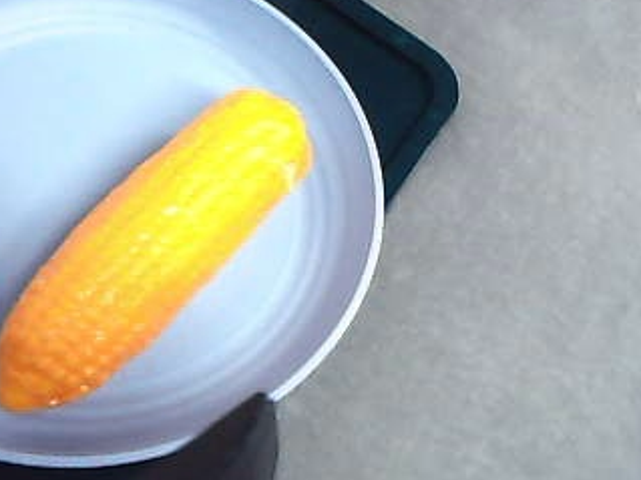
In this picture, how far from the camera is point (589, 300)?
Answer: ~39.4 cm.
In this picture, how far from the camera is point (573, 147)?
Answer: ~42.5 cm.
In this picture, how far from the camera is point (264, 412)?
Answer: ~11.9 cm.
